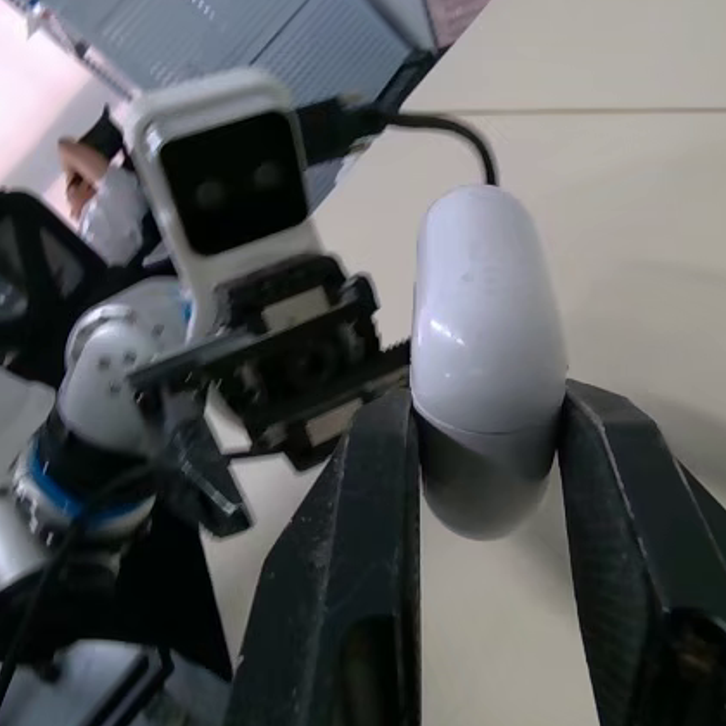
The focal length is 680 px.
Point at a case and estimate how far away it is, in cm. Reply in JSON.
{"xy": [481, 339], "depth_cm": 8.3}
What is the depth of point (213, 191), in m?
0.189
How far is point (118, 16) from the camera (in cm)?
113.0
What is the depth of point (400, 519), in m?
0.066
